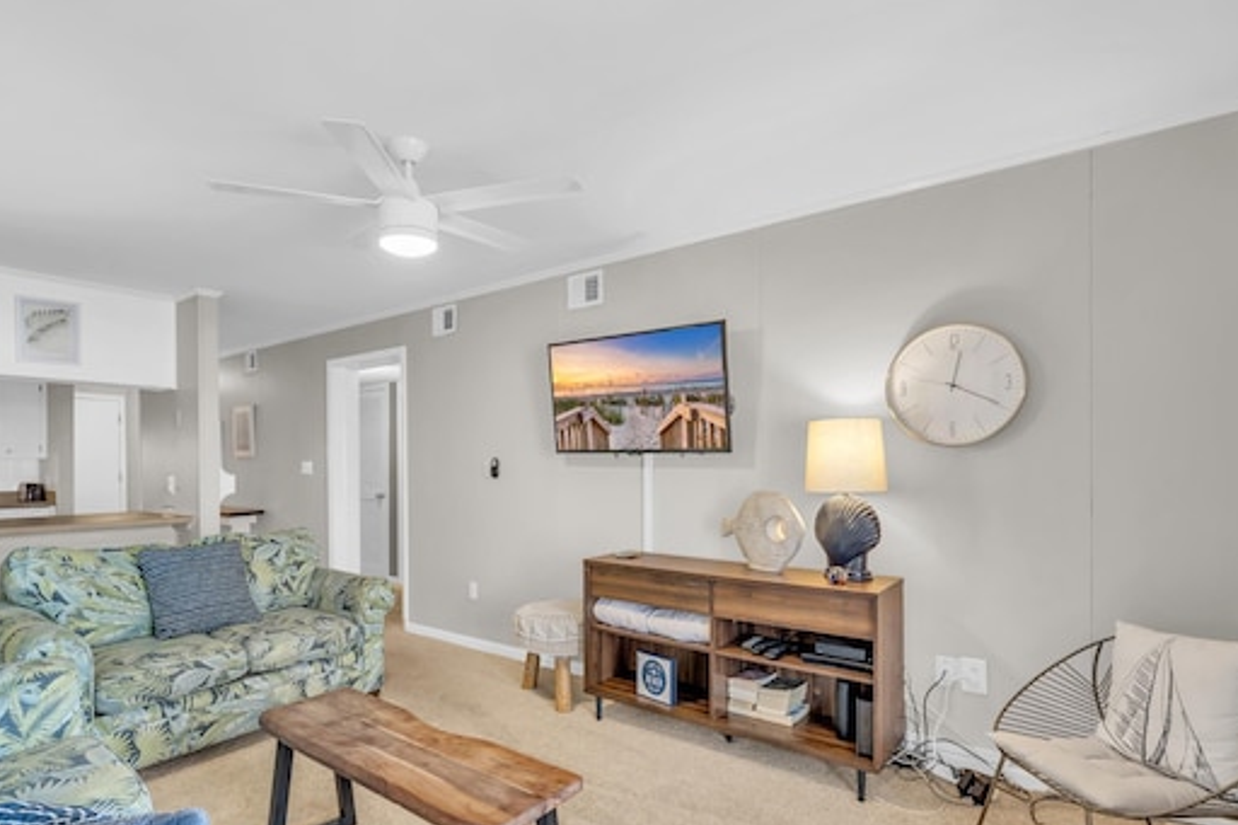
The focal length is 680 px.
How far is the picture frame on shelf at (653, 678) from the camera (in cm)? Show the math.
Opposite edges: (655, 653), (656, 704)
Actual span ~ 23.4 cm
Span in the image = sqrt((656 - 655)**2 + (704 - 653)**2) = 51 px
Distance = focal length * actual span / span in the image = 680 * 23.4 / 51 = 312.0 cm
